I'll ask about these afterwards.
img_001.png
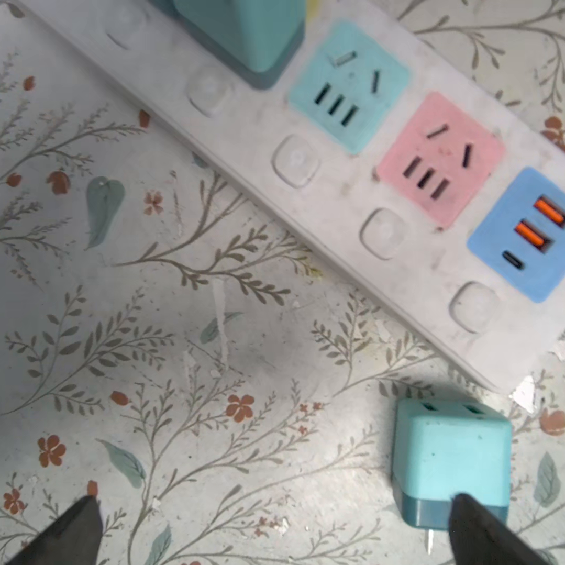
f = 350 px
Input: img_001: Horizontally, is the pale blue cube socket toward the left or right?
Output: right
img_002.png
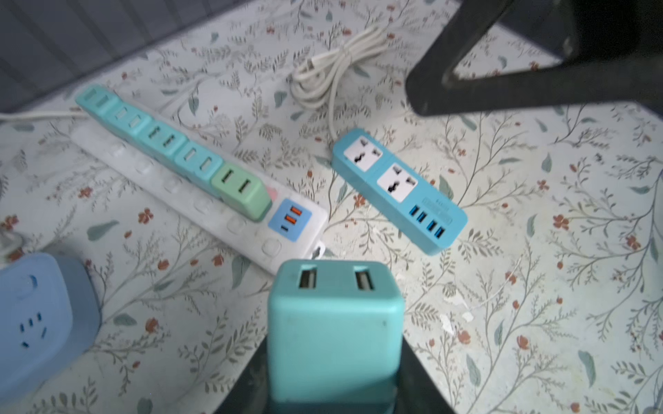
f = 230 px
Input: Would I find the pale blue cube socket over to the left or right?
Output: left
